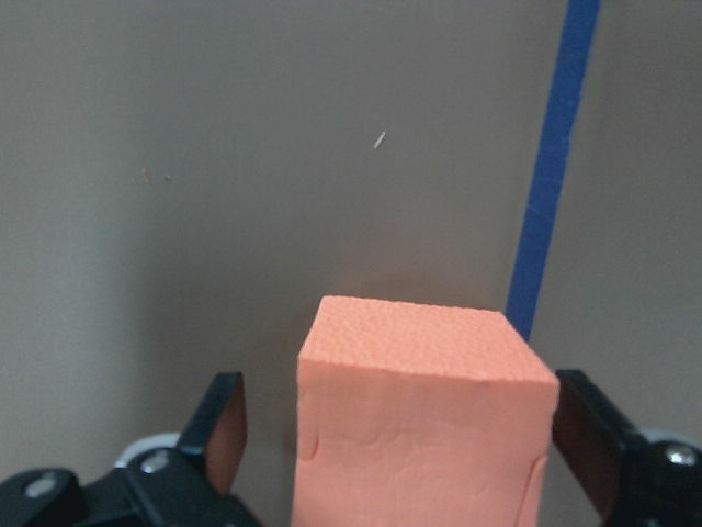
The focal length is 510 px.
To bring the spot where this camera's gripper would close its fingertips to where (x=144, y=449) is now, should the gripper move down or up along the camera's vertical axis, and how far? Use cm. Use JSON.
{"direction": "down", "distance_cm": 2.8}

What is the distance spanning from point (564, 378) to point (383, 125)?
3.63 inches

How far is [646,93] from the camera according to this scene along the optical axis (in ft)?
0.522

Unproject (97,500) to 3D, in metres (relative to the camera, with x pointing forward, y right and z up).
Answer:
(0.098, -0.050, -0.046)

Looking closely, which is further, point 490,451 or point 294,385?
point 294,385

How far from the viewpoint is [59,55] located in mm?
164

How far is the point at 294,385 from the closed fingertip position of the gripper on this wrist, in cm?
4.0

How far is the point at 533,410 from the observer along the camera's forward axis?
114mm

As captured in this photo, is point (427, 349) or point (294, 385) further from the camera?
point (294, 385)

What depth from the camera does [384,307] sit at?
0.538ft

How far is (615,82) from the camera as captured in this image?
159 mm

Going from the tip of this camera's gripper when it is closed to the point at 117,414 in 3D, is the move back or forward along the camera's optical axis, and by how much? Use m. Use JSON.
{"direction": "forward", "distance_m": 0.024}

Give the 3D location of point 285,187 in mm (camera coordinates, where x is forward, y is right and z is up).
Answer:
(168, -24, 24)

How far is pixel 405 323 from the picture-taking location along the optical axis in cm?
14.9

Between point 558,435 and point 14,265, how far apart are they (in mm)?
183

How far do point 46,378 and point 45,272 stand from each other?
38mm

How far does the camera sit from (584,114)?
161 mm

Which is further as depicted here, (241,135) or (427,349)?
(241,135)

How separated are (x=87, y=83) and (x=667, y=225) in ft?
0.632

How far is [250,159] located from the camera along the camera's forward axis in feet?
0.548

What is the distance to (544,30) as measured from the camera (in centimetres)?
15.7

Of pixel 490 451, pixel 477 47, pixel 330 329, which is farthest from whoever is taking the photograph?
pixel 477 47

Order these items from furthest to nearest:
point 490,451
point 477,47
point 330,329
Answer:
point 477,47, point 330,329, point 490,451

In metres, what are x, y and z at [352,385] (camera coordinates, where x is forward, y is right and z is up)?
(0.115, -0.002, -0.028)

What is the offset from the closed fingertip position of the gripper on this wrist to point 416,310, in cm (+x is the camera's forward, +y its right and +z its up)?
(0.5, 0.7, 2.3)

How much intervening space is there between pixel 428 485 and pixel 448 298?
6.8 centimetres

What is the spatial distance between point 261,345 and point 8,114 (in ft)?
0.369
